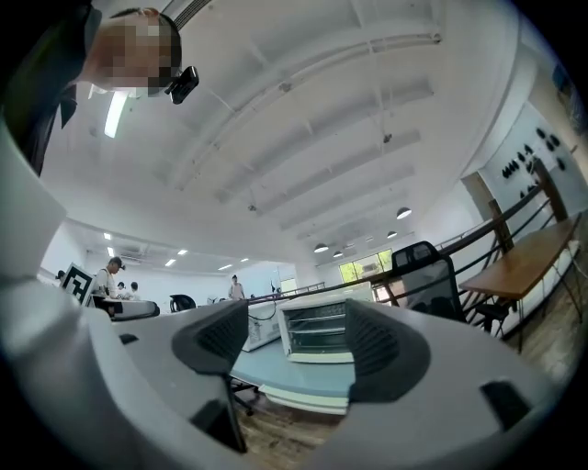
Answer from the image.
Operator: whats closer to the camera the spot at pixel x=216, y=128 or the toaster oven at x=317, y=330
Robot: Going with the toaster oven at x=317, y=330.
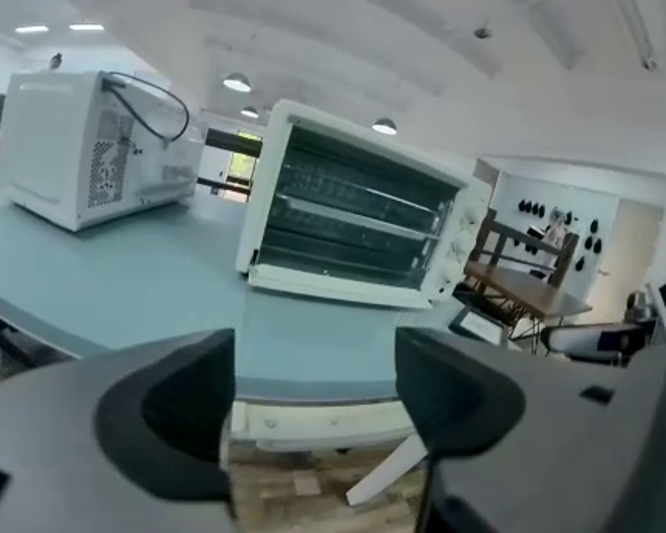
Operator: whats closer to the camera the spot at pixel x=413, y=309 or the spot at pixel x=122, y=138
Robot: Going with the spot at pixel x=122, y=138.
